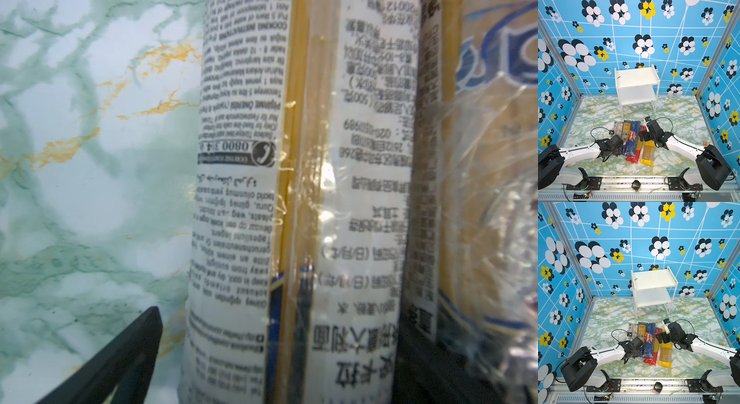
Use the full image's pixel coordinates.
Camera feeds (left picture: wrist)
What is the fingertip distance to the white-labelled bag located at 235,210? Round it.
5 cm
